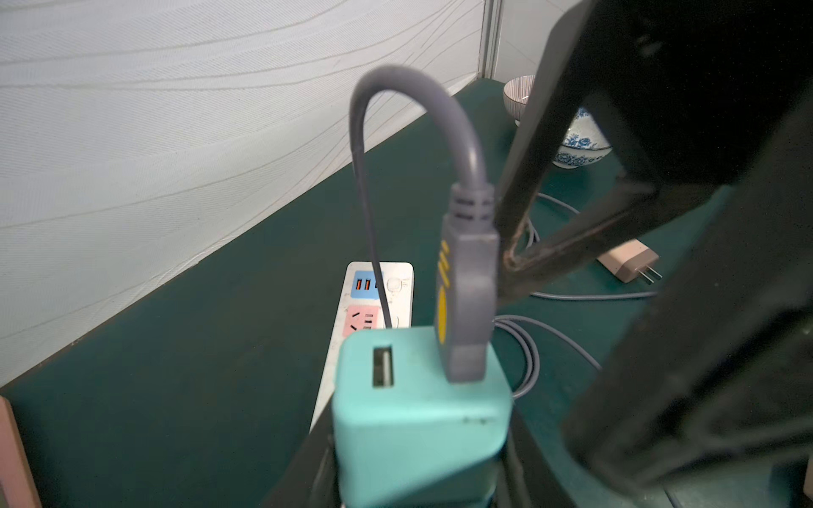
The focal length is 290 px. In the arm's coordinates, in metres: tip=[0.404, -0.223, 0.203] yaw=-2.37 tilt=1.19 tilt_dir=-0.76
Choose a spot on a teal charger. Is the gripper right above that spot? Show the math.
Teal charger: at (417, 418)
Spot straight below the gripper: (402, 406)
Gap right in the picture ≈ 0.007 m
Gap up in the picture ≈ -0.012 m
Picture right, in the arm's axes = (cos(yaw), sin(yaw)) = (cos(-2.37), sin(-2.37)) = (-0.717, -0.697)
Picture up, in the arm's axes = (-sin(yaw), cos(yaw)) = (0.697, -0.717)
Move = gap right × picture right + gap up × picture up = 0.007 × (-0.717, -0.697) + (-0.012) × (0.697, -0.717) = (-0.013, 0.004) m
Goal = tip + move = (0.404, -0.223) + (-0.013, 0.004) = (0.391, -0.219) m
Distance to move = √((-0.013)² + 0.004²) = 0.014 m
Lined up (within 0.02 m)? 0.014 < 0.02, so yes
